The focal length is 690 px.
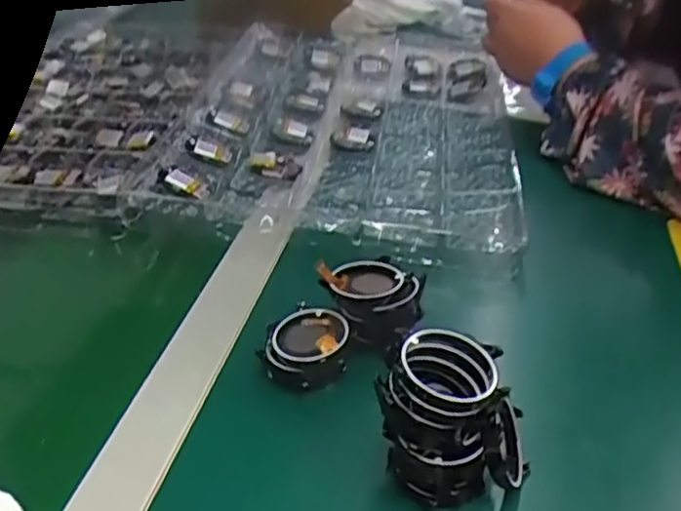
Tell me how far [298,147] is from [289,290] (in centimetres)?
16.9

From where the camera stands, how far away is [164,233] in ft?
1.73

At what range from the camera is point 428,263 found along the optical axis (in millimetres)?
479

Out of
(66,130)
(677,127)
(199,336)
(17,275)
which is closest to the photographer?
(199,336)

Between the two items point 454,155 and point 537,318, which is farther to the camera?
point 454,155

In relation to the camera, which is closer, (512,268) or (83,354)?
(512,268)

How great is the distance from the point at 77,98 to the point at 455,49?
1.404 feet

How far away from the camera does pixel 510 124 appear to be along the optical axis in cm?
64.4

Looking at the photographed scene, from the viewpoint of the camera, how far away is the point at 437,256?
0.48 metres

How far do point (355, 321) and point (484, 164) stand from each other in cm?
25.3

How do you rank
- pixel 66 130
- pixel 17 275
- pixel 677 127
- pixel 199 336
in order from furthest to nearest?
1. pixel 66 130
2. pixel 17 275
3. pixel 677 127
4. pixel 199 336

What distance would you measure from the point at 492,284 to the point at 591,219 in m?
0.12

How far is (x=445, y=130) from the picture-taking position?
657 millimetres

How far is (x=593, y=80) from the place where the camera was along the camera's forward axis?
630mm

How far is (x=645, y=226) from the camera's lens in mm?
538

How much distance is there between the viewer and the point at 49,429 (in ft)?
2.03

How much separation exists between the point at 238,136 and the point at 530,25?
11.58 inches

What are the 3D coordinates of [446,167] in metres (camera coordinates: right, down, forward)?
(0.093, -0.077, 0.602)

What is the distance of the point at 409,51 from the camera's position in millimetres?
775

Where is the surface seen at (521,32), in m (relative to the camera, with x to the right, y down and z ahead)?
(0.182, -0.224, 0.692)

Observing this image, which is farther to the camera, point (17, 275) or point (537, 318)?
point (17, 275)

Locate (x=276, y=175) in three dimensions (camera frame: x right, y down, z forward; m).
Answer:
(-0.053, -0.067, 0.576)

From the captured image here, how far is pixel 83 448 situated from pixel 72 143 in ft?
0.91
